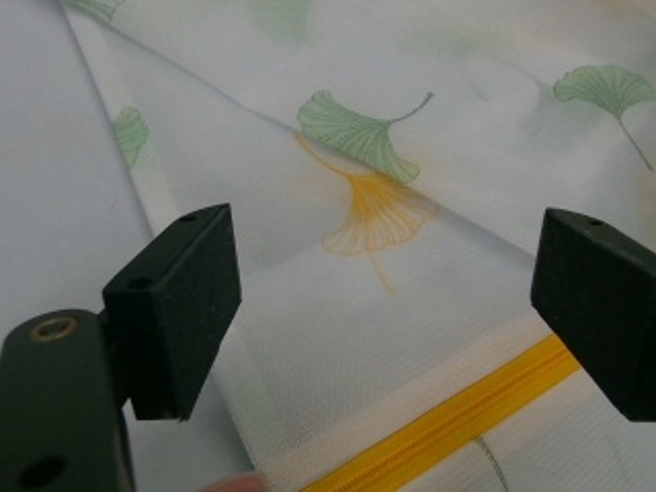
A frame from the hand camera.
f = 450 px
Query: In the actual world, the zipper at <454, 421> is how far from point <355, 44>?
[A] 0.04 metres
[B] 0.02 metres
[C] 0.17 metres
[D] 0.08 metres
Result: [C] 0.17 metres
Query: Out of point <181, 162> and the zipper at <454, 421>, which one is the farther away?
[A] the zipper at <454, 421>
[B] point <181, 162>
Result: [B] point <181, 162>
Query: what is distance of point <355, 44> to the camera
[A] 0.21 metres
[B] 0.85 metres
[C] 0.42 metres
[D] 0.10 metres
Result: [A] 0.21 metres
Query: Say which is more distant from the camera: point <620, 355> or point <458, 304>.
[A] point <620, 355>
[B] point <458, 304>
Result: [B] point <458, 304>
Query: Could you estimate how far point <87, 267> is from the camera?
[A] 0.14 metres
[B] 0.51 metres
[C] 0.27 metres
Result: [A] 0.14 metres
Query: how far away is point <230, 193> from the camera in this shot
[A] 0.32 metres
[B] 0.08 metres
[C] 0.16 metres
[D] 0.04 metres
Result: [C] 0.16 metres
